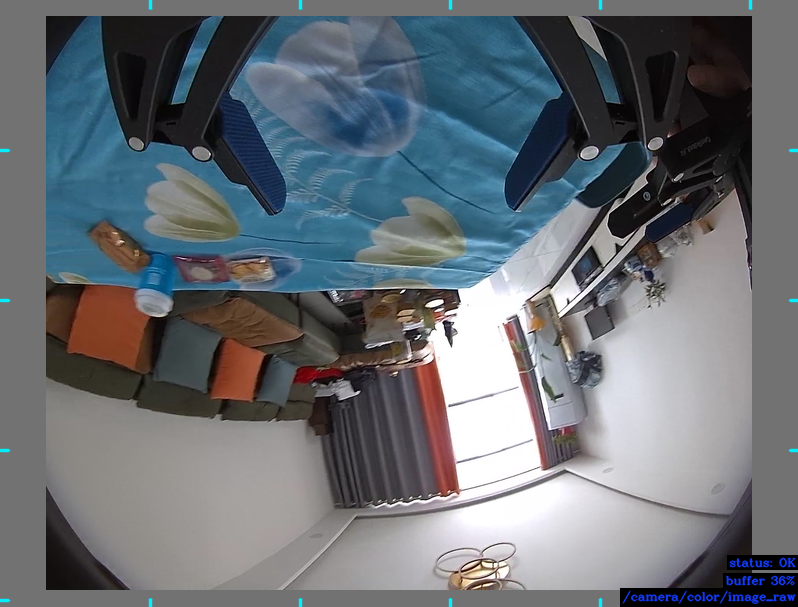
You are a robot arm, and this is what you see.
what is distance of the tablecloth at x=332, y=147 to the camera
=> Approximately 0.21 metres
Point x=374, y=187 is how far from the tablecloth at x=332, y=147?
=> Approximately 0.07 metres
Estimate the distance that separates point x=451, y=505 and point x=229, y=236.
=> Approximately 3.65 metres
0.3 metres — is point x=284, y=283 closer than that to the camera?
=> No
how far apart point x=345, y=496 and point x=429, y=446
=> Approximately 1.45 metres
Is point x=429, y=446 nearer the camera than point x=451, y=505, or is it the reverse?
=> Point x=451, y=505
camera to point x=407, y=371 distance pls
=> Approximately 3.57 metres
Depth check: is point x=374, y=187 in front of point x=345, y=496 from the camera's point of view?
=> Yes
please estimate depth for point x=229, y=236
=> Approximately 0.28 metres
